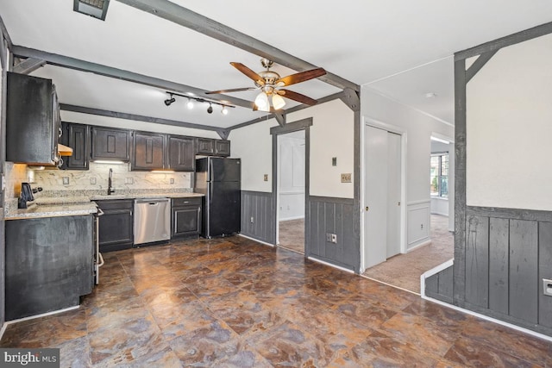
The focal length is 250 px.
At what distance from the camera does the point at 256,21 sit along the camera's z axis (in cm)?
207

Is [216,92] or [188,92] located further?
[188,92]

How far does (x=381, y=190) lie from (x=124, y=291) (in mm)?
3649

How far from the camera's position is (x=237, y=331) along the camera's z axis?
7.02ft

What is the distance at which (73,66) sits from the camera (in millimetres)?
2729

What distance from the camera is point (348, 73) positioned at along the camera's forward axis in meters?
3.07

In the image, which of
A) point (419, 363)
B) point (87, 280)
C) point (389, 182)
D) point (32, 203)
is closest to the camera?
point (419, 363)

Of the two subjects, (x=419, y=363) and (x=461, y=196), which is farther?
(x=461, y=196)

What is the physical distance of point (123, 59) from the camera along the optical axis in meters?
2.74

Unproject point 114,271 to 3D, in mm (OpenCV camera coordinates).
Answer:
(-2238, 1217, 3490)

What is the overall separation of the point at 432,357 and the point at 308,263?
2.16m

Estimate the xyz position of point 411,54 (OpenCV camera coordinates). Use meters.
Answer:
(1.40, -1.33, 2.60)

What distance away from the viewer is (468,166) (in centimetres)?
246

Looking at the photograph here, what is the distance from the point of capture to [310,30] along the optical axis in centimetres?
219

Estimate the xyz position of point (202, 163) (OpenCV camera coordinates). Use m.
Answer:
(-1.61, -0.45, 5.50)

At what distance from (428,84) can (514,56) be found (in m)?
1.17

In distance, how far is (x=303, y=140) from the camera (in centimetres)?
774

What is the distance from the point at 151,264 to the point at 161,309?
5.01ft

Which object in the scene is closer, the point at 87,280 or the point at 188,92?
the point at 87,280

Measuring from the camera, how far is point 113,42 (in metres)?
2.41

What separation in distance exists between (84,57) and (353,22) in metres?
2.76

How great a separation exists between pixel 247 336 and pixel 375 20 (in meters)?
2.78

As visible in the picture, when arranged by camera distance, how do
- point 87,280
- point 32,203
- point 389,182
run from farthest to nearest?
point 389,182, point 32,203, point 87,280
